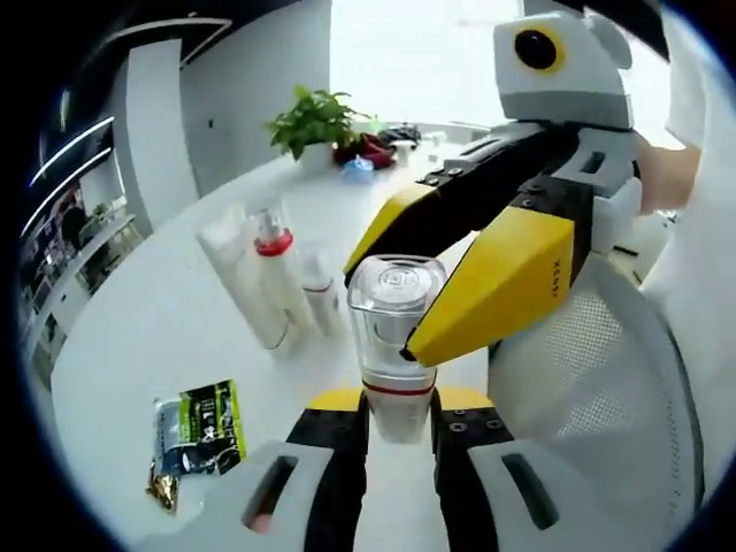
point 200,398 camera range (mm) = 203
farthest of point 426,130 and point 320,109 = point 426,130
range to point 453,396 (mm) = 94
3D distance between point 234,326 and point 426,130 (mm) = 2107
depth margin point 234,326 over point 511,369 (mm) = 56
